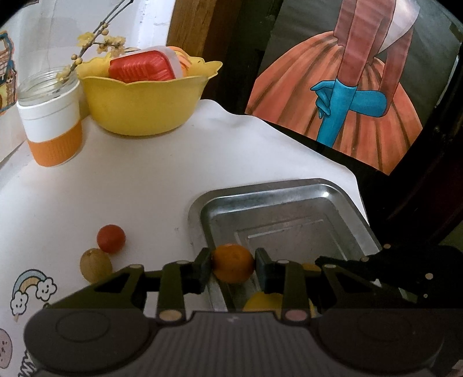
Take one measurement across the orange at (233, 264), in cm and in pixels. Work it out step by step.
Physical size ≈ 2.8 cm
Edge pixels: (233, 244), (233, 284)
Size in pixels = 284 − 244 = 40 px
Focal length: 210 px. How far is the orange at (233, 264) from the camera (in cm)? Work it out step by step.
Depth = focal length × physical size ÷ size in pixels = 210 × 2.8 ÷ 40 = 14.7 cm
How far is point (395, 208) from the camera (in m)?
0.719
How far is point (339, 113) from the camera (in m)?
0.548
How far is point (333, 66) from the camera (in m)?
0.456
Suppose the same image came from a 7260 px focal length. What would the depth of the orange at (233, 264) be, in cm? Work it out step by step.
Depth = focal length × physical size ÷ size in pixels = 7260 × 2.8 ÷ 40 = 508.2 cm
